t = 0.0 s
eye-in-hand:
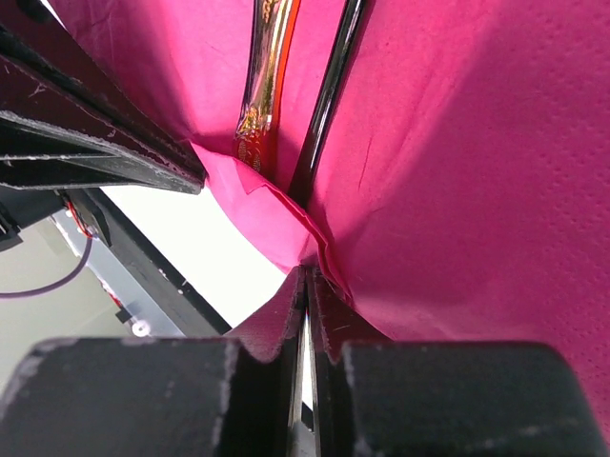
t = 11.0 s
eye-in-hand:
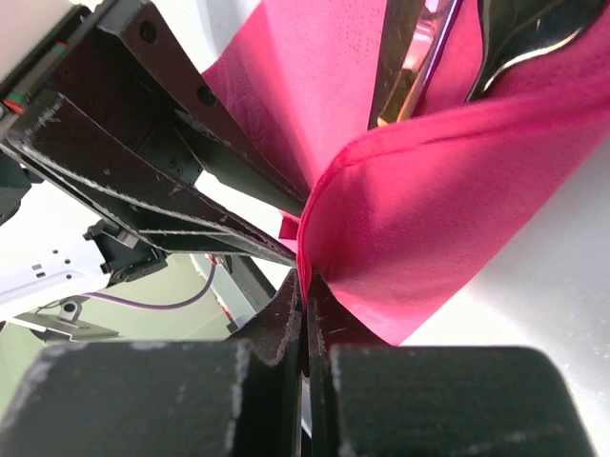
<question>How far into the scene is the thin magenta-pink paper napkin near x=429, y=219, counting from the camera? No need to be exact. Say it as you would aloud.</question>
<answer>eleven centimetres</answer>
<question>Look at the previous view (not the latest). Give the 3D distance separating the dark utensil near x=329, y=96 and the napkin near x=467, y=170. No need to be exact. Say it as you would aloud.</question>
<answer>four centimetres</answer>
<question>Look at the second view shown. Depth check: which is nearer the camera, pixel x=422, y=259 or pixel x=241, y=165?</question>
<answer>pixel x=422, y=259</answer>
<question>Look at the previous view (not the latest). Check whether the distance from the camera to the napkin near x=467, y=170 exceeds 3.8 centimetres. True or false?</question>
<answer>true</answer>
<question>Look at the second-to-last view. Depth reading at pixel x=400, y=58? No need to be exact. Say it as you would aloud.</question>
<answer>seven centimetres</answer>
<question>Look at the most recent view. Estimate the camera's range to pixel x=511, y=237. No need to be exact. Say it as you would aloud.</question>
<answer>ten centimetres</answer>
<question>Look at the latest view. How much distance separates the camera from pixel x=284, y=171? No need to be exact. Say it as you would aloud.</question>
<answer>twenty centimetres</answer>
